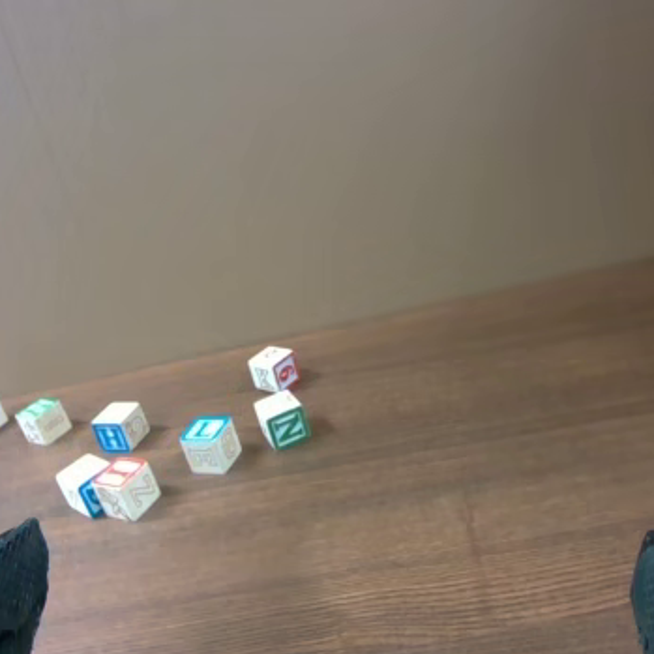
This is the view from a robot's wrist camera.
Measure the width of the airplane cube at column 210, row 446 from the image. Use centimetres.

4.0

